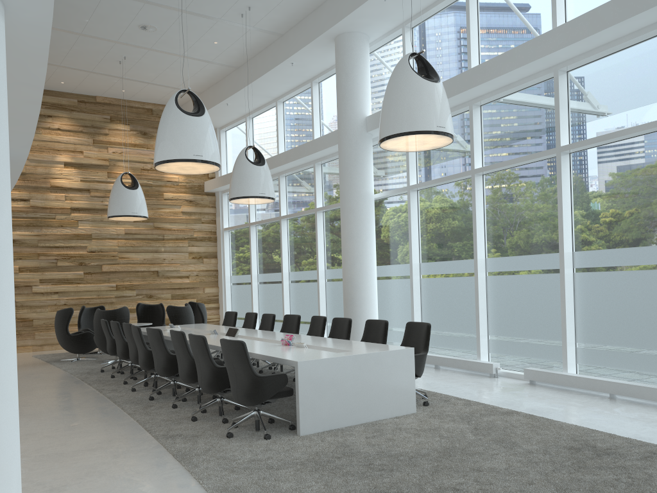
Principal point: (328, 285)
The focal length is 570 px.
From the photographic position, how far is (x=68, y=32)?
11.4 metres

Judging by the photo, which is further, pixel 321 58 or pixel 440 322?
pixel 321 58

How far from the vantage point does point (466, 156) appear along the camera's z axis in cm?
930

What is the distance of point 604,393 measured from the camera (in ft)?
23.3

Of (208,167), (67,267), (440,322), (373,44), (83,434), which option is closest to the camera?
(83,434)

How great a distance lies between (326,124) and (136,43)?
4.36 m

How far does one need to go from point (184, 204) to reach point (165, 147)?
9421mm

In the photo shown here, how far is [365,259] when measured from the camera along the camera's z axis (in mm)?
10630

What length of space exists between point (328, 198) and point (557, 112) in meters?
6.09

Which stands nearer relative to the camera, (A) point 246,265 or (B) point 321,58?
(B) point 321,58

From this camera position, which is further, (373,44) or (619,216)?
(373,44)

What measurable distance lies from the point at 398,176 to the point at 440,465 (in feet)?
23.6

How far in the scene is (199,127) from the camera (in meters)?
7.34

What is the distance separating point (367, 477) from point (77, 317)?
12.7 m

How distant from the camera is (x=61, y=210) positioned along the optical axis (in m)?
14.7

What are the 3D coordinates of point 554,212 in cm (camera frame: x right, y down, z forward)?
(312, -102, 787)

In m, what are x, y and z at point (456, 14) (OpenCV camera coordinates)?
(2.11, -4.48, 9.38)

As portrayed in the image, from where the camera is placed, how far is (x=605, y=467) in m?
4.35

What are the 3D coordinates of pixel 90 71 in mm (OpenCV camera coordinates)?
(-5657, -5085, 13505)

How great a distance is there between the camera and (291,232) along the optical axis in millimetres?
14159

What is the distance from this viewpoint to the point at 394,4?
961 cm

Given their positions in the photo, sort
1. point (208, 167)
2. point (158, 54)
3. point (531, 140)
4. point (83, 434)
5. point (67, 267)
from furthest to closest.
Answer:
point (67, 267)
point (158, 54)
point (531, 140)
point (208, 167)
point (83, 434)

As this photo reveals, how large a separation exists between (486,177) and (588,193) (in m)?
1.85
